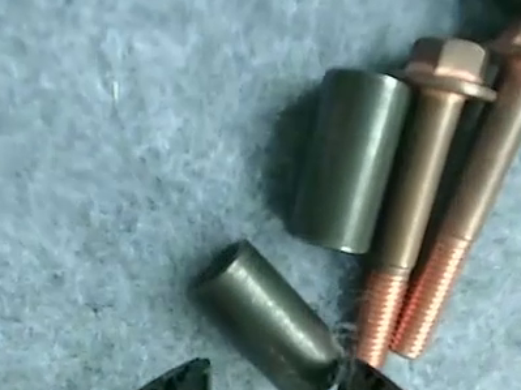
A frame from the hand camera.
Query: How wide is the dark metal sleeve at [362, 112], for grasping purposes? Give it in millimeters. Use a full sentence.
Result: The dark metal sleeve at [362, 112] is approximately 16 mm in width.
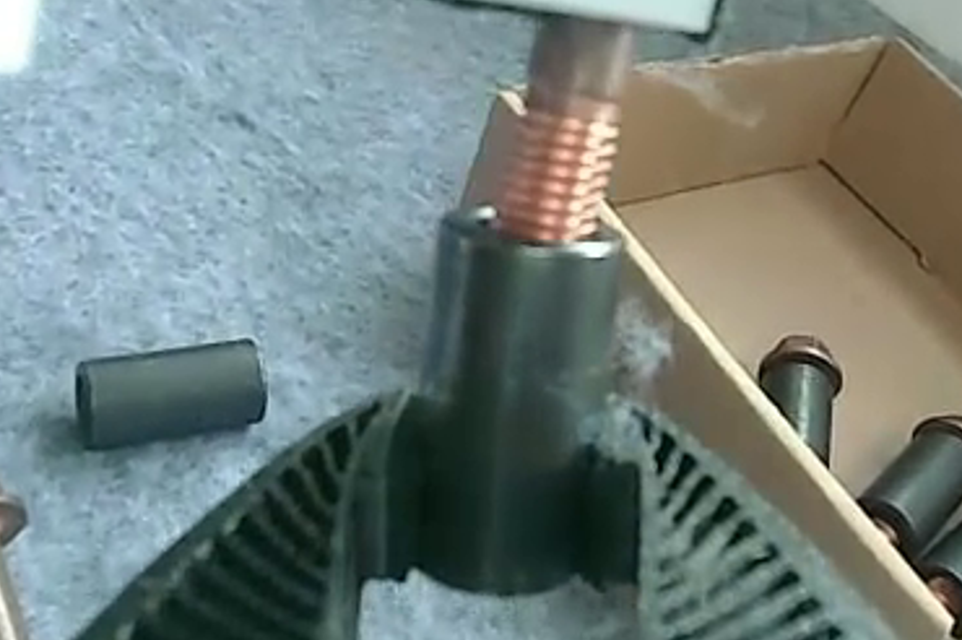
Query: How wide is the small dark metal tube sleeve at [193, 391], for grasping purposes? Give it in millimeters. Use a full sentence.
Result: The small dark metal tube sleeve at [193, 391] is approximately 17 mm in width.
